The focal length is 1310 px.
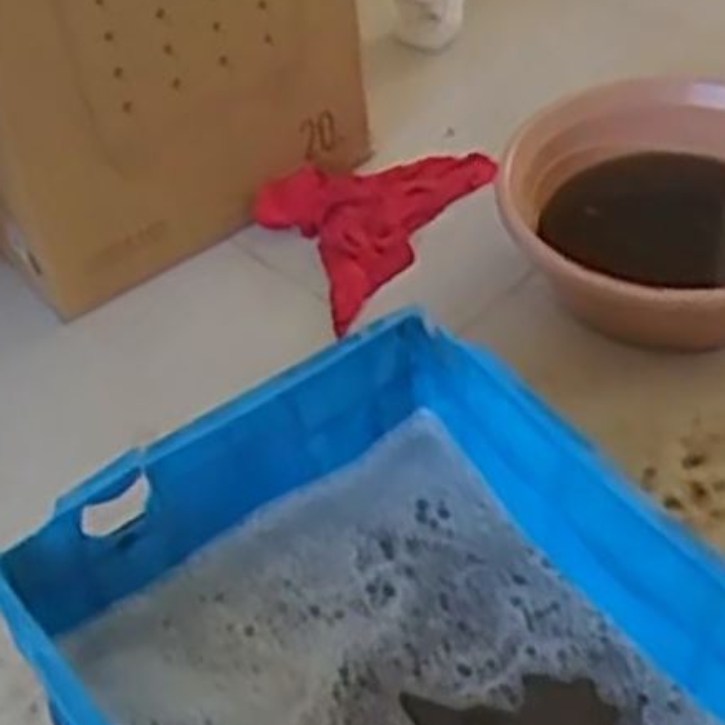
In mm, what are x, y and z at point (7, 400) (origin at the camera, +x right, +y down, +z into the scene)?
(-328, 34, 1214)

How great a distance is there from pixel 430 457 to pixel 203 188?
0.440m

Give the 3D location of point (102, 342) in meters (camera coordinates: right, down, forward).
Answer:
(-0.251, -0.020, 1.261)

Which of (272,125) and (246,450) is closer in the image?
(246,450)

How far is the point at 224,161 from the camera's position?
1.269m

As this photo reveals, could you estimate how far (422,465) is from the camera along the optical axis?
0.950 m

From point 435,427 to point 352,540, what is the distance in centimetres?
11.4

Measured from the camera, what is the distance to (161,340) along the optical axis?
4.183 ft

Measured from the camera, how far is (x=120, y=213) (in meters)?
1.217

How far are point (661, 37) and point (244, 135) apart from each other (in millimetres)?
1014

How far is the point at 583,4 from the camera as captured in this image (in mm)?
1959

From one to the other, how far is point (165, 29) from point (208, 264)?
0.257 metres

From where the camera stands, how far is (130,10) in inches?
43.70

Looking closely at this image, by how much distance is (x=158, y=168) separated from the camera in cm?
121.8

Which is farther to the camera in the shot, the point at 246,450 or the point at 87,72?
the point at 87,72

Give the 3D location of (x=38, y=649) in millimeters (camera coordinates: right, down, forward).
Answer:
(-180, 158, 748)

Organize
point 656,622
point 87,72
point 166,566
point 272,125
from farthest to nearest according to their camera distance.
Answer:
point 272,125 → point 87,72 → point 166,566 → point 656,622

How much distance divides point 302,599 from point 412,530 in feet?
0.300

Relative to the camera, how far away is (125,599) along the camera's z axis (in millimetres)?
876

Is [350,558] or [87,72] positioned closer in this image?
[350,558]

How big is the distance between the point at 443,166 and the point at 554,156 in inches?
6.08

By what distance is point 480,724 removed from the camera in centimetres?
80.7

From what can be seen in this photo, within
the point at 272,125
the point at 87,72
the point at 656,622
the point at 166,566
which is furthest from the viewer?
the point at 272,125
